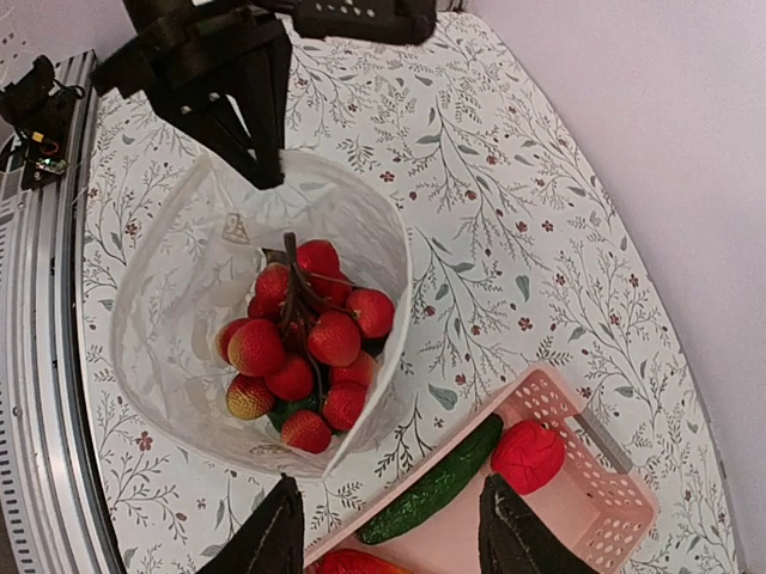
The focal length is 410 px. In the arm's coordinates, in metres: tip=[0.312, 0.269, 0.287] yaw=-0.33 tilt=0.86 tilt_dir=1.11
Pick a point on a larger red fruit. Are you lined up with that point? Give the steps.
Larger red fruit: pixel (256, 352)
Going straight down, the gripper lands at: (343, 463)
Error right in the picture: about -0.063 m
Error up in the picture: about 0.073 m
Picture right, in the arm's axes = (cos(yaw), sin(yaw)) = (cos(-0.33), sin(-0.33)) = (0.946, -0.324)
Picture up, in the arm's axes = (-sin(yaw), cos(yaw)) = (0.324, 0.946)
Move = error right * picture right + error up * picture up = -0.063 * (0.946, -0.324) + 0.073 * (0.324, 0.946) = (-0.036, 0.089) m
Goal = tip + move = (0.312, 0.269) + (-0.036, 0.089) = (0.276, 0.358) m
Length of the move = sqrt((-0.036)^2 + 0.089^2) = 0.096 m
Lined up (within 0.02 m)? 0.096 >= 0.02, so no
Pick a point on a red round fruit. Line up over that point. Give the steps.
Red round fruit: pixel (374, 310)
Going straight down, the gripper lands at: (343, 463)
Error right in the picture: about 0.016 m
Error up in the picture: about 0.109 m
Picture right, in the arm's axes = (cos(yaw), sin(yaw)) = (cos(-0.33), sin(-0.33)) = (0.946, -0.324)
Picture up, in the arm's axes = (-sin(yaw), cos(yaw)) = (0.324, 0.946)
Move = error right * picture right + error up * picture up = 0.016 * (0.946, -0.324) + 0.109 * (0.324, 0.946) = (0.050, 0.098) m
Goal = tip + move = (0.312, 0.269) + (0.050, 0.098) = (0.362, 0.367) m
Length of the move = sqrt(0.050^2 + 0.098^2) = 0.110 m
Lined up already (within 0.02 m)? 0.110 >= 0.02, so no
